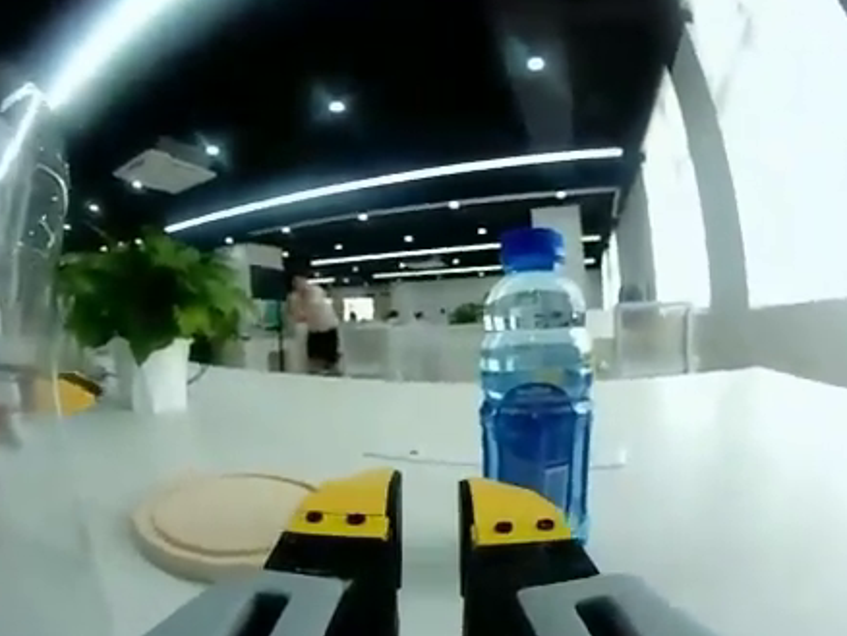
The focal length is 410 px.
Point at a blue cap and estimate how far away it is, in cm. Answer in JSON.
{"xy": [528, 250], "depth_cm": 22.7}
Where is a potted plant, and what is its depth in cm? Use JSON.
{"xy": [159, 294], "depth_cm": 53.0}
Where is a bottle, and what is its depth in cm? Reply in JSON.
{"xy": [538, 343], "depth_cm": 21.1}
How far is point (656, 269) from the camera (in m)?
3.663
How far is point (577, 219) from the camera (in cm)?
523.2
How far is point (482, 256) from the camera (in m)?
5.077
